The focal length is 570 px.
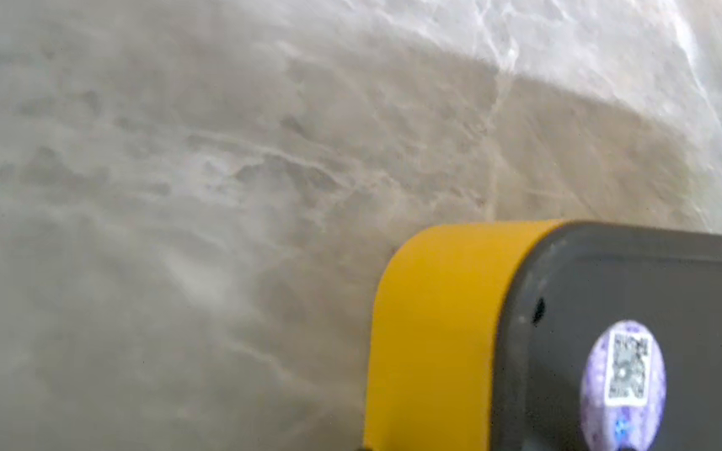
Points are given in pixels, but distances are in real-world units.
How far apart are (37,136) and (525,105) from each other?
0.308ft

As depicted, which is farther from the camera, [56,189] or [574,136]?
[574,136]

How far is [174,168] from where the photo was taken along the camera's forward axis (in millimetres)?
101

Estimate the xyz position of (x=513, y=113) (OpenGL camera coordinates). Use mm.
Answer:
(37, 25, -129)

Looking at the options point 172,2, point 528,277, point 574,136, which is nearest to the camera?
point 528,277

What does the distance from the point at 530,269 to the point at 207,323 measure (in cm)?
5.5

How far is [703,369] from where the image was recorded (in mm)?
101

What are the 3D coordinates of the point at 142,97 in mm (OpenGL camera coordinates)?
(-33, 20, -99)

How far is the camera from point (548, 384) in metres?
0.084

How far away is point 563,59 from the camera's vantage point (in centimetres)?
13.6

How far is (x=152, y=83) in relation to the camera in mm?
99

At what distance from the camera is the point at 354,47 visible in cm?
11.3

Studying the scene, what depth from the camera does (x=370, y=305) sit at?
4.53 inches

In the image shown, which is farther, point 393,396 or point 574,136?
point 574,136

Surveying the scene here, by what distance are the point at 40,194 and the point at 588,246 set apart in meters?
0.081

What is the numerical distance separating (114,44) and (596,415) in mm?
94

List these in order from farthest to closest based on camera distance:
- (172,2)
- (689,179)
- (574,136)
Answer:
(689,179) → (574,136) → (172,2)

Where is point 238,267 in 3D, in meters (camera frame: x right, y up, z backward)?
(-0.019, -0.006, -0.105)

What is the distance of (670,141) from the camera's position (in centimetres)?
15.5

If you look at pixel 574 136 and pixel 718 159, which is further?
pixel 718 159

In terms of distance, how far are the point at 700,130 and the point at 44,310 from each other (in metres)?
0.171

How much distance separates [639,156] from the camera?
0.149 meters

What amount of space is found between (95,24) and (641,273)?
9.6 centimetres
